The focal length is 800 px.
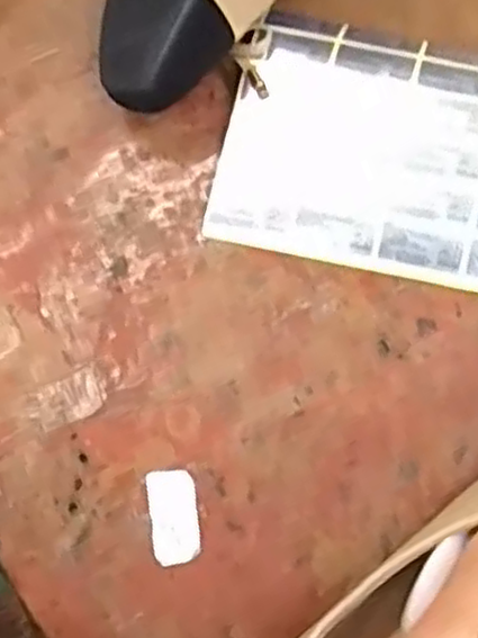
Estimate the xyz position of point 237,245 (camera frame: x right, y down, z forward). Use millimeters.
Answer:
(0, -35, 391)

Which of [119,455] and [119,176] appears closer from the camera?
[119,455]

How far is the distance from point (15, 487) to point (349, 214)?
19.7cm

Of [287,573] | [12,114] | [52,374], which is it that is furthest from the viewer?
[12,114]

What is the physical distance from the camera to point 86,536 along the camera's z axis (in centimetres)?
35.6

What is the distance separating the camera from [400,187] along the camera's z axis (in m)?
0.373

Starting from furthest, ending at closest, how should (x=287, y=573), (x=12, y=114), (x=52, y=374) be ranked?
(x=12, y=114)
(x=52, y=374)
(x=287, y=573)

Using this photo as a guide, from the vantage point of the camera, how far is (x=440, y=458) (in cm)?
34.2

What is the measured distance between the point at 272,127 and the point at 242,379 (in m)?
0.125

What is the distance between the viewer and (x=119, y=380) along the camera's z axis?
0.376 m

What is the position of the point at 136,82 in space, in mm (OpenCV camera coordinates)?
(-46, -110, 383)

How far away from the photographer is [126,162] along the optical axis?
16.29 inches

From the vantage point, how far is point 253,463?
14.04 inches

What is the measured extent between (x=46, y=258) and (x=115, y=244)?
3.4 cm

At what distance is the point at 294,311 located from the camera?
0.375 metres

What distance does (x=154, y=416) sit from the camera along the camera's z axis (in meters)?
0.368

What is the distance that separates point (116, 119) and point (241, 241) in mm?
92

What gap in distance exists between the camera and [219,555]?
1.139 ft

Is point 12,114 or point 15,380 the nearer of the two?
point 15,380

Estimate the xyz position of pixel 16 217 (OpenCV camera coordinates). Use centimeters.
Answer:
(-11.0, -5.0, 41.8)

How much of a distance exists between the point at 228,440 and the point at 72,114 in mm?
187

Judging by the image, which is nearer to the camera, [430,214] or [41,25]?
[430,214]

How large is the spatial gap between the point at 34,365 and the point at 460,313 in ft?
0.657
